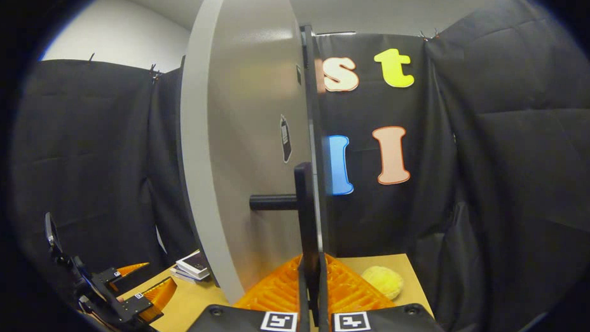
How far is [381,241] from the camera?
0.919m

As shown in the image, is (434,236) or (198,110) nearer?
(198,110)

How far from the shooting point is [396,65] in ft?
2.861

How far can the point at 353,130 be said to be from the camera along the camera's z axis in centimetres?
93.0

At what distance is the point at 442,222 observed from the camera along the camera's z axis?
0.786 metres

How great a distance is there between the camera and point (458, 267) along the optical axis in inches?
23.70

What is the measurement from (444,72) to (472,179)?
2.003 ft

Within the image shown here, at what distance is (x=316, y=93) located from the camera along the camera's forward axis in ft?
1.275

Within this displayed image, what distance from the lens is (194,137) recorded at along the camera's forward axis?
0.082 metres

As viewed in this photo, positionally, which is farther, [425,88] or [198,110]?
[425,88]

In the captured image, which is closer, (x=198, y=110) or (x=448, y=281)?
(x=198, y=110)

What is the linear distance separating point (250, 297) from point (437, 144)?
1058mm

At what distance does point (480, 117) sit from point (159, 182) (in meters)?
1.508

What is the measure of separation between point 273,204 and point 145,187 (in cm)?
113.3

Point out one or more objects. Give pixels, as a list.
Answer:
- cabinet door [248, 146]
- dark sticker [284, 138]

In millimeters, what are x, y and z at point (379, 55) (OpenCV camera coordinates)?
(448, -699, 887)

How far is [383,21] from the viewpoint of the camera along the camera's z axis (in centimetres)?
88.3

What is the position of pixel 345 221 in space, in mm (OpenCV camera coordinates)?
(248, 315, 949)
